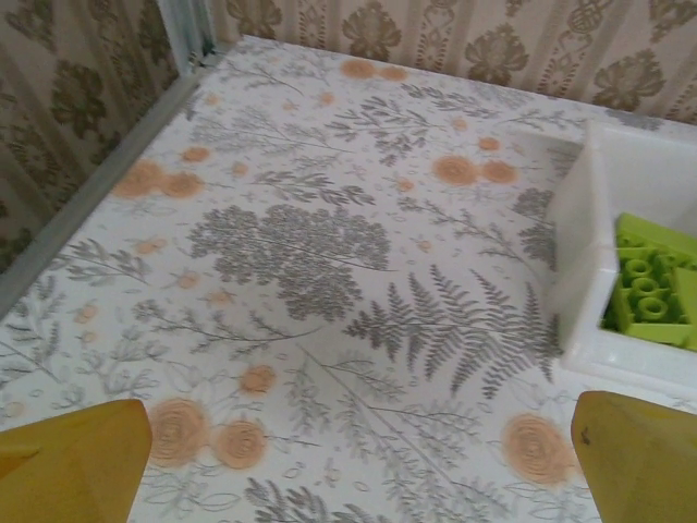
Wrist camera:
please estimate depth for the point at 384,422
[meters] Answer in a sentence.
The point at 384,422 appears at a camera distance of 0.259 m.

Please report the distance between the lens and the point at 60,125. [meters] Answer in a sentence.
Measured from the camera, the point at 60,125 is 0.382 m away.

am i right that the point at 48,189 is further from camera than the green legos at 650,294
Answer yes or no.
Yes

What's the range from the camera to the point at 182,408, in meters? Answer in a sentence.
By my estimate, the point at 182,408 is 0.257 m from the camera.

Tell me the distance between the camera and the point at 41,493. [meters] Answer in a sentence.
The depth of the point at 41,493 is 0.065 m.

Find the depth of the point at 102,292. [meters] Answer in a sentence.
From the lens, the point at 102,292 is about 0.299 m away.

